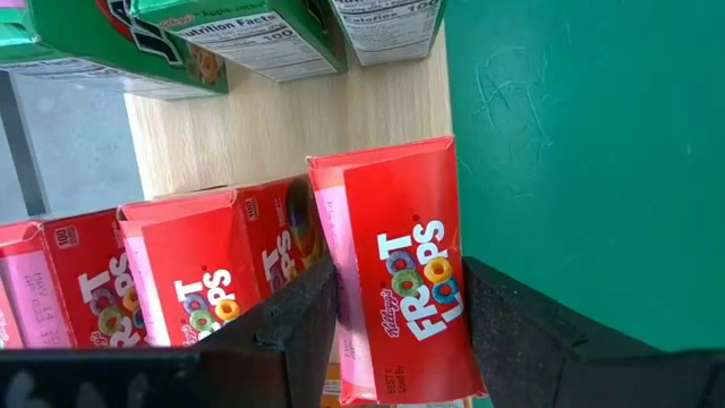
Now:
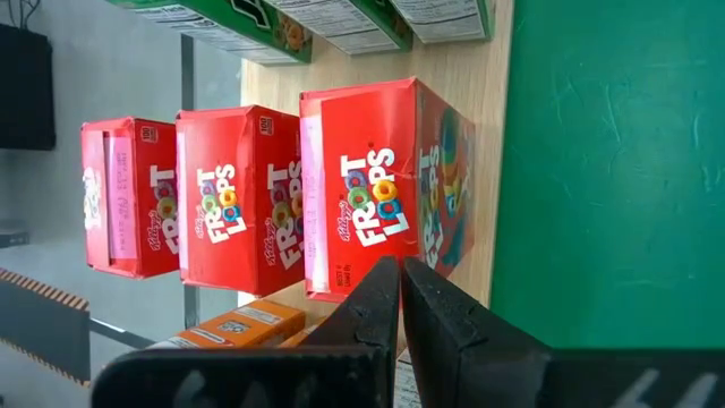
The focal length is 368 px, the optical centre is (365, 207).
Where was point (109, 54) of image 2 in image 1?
out of view
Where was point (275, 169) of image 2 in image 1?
[268, 254]
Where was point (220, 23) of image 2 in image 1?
[125, 69]
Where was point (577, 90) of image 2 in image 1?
[501, 93]
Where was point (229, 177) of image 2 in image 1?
[224, 284]
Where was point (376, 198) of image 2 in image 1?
[429, 281]
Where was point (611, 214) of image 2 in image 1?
[545, 202]
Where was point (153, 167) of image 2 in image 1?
[82, 277]
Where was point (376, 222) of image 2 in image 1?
[432, 309]
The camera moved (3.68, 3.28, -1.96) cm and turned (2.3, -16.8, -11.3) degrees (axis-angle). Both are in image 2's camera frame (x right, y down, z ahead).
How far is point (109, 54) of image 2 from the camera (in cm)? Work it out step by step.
In image 1: out of view, so can't triangulate
Estimated depth: about 168.9 cm
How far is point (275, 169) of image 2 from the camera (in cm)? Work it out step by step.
In image 1: (268, 254)
Lens distortion: small
Corrected for the turn = (268, 254) rotated by (-2.3, 16.8, 11.3) degrees = (369, 258)
Disparity in x = 369 - 275 = 94 px
Pixels from centre = 369 - 365 = 4 px
Depth = (focal length * move right - pixels from centre * move ahead) / disparity = (368 * 3.68 - 4 * (-1.96)) / 94 = (1354.24 - (-7.84)) / 94 = 1362.08 / 94 = 14.5 cm
